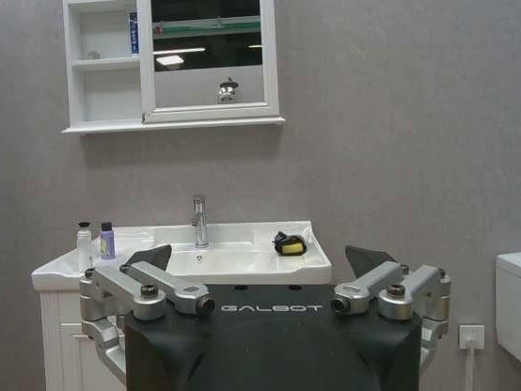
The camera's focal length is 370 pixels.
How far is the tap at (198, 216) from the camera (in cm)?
138.8
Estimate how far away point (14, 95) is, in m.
1.44
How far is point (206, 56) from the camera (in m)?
1.30
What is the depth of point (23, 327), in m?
1.49
